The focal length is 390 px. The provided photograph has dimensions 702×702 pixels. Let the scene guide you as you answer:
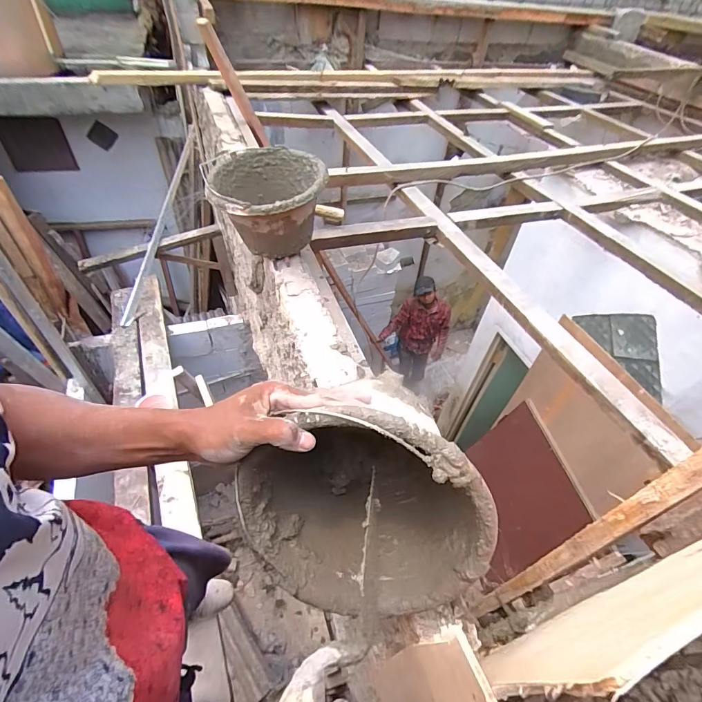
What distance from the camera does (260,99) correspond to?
180.4 centimetres

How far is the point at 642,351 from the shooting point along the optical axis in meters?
1.566

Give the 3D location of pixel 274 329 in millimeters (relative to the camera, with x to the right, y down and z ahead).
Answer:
(-201, -57, 1015)

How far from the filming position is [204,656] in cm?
115.8

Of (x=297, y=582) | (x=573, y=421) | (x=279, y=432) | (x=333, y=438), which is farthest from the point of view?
(x=573, y=421)

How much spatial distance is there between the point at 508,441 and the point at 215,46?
7.326ft

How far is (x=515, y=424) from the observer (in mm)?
2202

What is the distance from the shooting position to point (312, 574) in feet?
1.381

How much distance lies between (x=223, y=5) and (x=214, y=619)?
107.82 inches

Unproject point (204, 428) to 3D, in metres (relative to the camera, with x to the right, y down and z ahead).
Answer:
(-0.128, 0.067, 0.337)

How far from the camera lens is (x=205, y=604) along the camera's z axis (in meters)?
1.207

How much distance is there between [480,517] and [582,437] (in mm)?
1852

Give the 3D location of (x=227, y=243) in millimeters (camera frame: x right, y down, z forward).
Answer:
(-656, -572, 2054)

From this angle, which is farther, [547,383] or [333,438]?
[547,383]

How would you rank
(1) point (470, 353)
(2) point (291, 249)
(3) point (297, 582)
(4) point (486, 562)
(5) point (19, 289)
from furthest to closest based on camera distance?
1. (1) point (470, 353)
2. (5) point (19, 289)
3. (2) point (291, 249)
4. (3) point (297, 582)
5. (4) point (486, 562)

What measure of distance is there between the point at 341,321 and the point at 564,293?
1.441 metres

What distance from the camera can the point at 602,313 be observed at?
1.687 m

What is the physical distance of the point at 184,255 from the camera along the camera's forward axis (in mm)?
2037

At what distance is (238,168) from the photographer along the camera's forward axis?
895mm

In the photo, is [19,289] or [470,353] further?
[470,353]

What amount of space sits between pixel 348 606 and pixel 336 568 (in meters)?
0.040

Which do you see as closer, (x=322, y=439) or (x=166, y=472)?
(x=322, y=439)

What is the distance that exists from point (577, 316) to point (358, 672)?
5.421 ft
